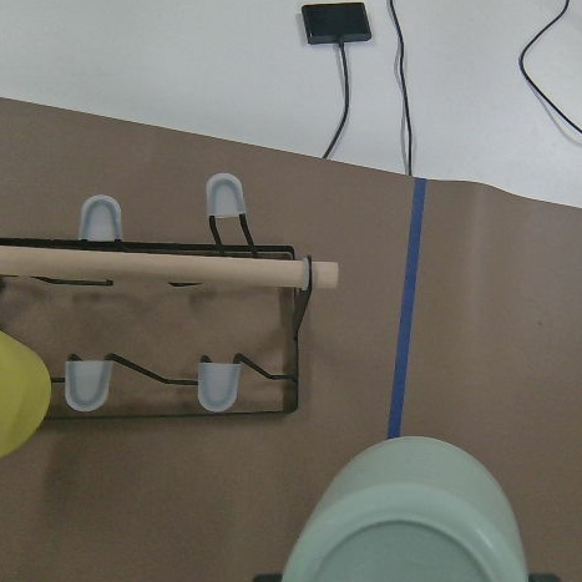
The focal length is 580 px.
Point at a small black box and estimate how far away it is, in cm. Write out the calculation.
Position in the image: (340, 21)
Endpoints: (305, 24), (367, 21)
Apparent size = sqrt((367 - 305)**2 + (24 - 21)**2) = 62 px
Real size ~ 7.2 cm
Depth = focal length * real size / apparent size = 580 * 7.2 / 62 = 67.4 cm
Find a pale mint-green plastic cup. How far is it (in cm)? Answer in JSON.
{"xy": [411, 512], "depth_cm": 12.3}
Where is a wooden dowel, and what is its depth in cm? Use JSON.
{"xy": [71, 264], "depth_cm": 27.4}
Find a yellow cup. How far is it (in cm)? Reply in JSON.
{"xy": [8, 383], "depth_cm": 29.8}
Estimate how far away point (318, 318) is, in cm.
47.2
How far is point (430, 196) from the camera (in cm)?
51.6
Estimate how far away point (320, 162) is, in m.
0.51
